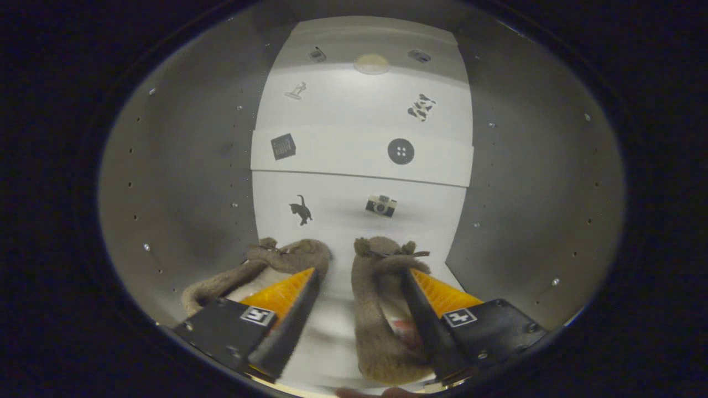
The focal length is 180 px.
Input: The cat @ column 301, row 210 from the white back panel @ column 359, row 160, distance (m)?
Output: about 0.124 meters
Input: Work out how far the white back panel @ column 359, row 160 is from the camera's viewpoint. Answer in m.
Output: about 0.248 meters
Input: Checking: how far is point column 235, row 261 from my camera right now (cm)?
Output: about 22.6 centimeters
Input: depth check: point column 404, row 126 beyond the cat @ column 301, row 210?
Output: no
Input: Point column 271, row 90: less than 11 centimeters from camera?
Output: no
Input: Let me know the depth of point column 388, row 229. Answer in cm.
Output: about 27.8 centimeters
